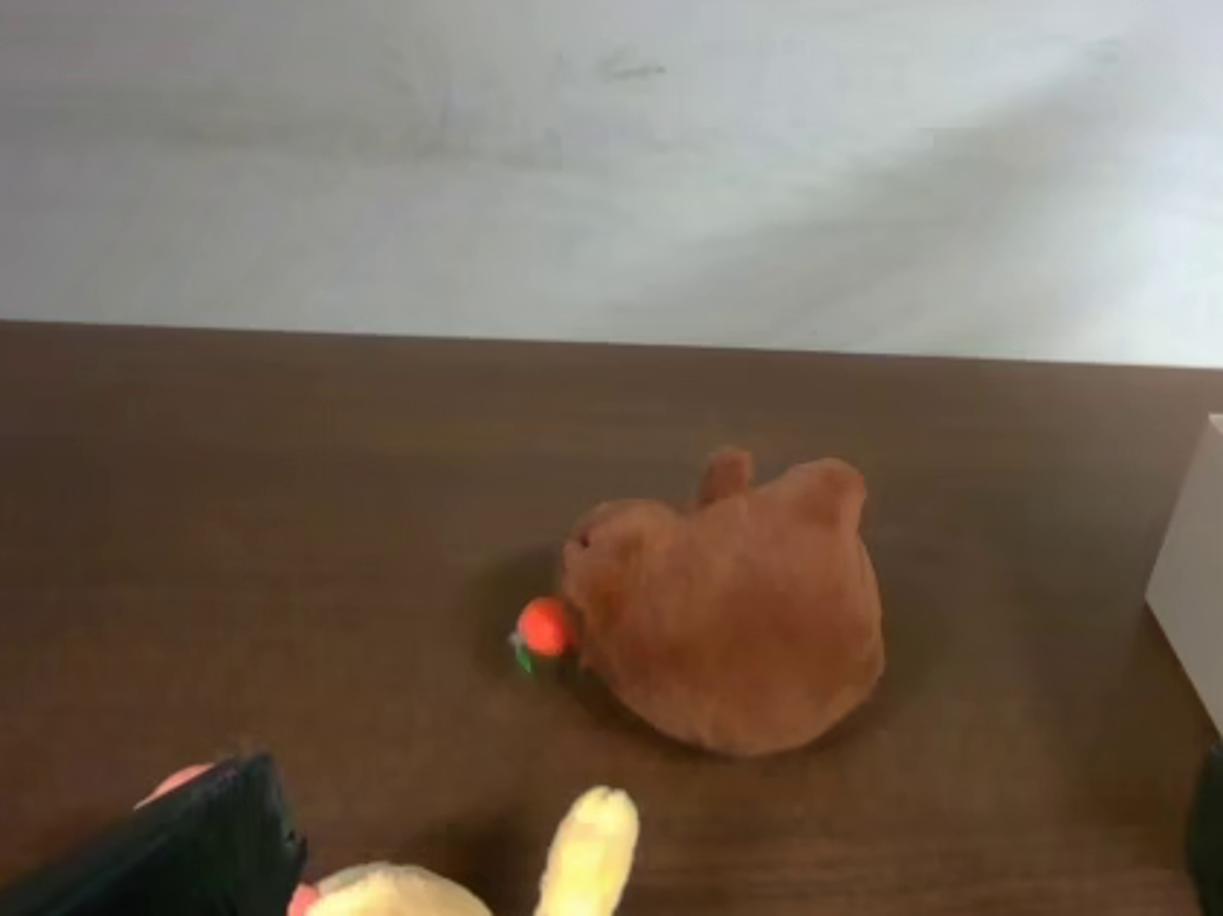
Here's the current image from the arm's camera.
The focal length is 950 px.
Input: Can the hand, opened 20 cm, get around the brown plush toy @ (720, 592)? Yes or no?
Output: Yes.
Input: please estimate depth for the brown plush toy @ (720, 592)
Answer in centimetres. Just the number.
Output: 29.8
